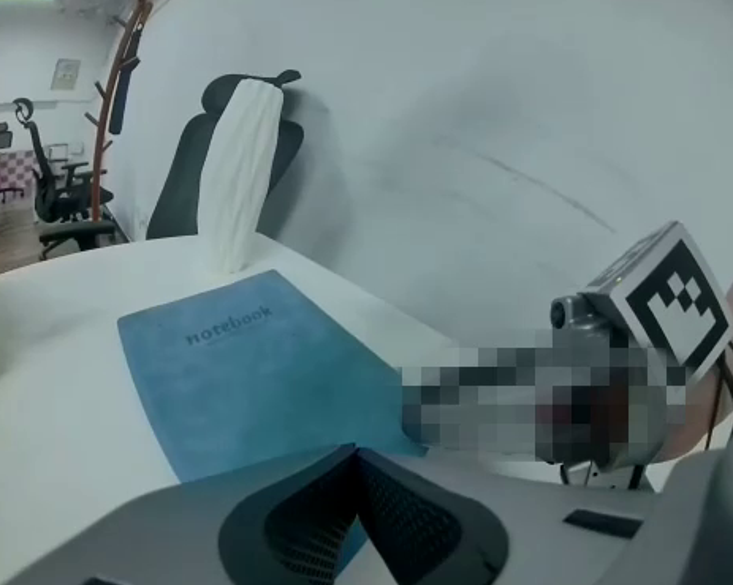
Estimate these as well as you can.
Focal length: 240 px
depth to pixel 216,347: 147 millimeters
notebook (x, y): 255,372
